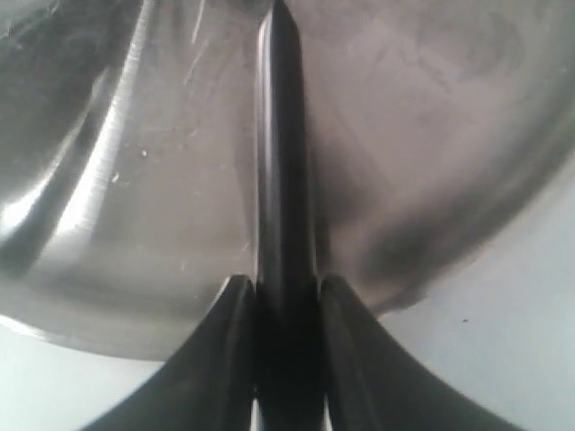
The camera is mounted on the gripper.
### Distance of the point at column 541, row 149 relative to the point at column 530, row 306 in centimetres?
From the point at column 530, row 306 to the point at column 541, row 149 it is 4.7 centimetres.

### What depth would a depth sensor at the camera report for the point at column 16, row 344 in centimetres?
From where the picture was taken, the point at column 16, row 344 is about 15.8 centimetres away.

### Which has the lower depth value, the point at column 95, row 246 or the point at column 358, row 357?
Between the point at column 95, row 246 and the point at column 358, row 357, the one that comes first in depth is the point at column 358, row 357.

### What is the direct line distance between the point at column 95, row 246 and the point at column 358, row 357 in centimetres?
The distance of the point at column 95, row 246 from the point at column 358, row 357 is about 9.9 centimetres.

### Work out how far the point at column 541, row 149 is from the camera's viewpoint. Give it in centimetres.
The depth at the point at column 541, row 149 is 14.4 centimetres.

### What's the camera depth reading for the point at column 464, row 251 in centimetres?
The estimated depth of the point at column 464, row 251 from the camera is 14.8 centimetres.

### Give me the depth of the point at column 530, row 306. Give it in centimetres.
From the viewpoint of this photo, the point at column 530, row 306 is 15.0 centimetres away.

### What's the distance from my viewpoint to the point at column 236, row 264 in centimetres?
From the lens, the point at column 236, row 264 is about 14.7 centimetres away.

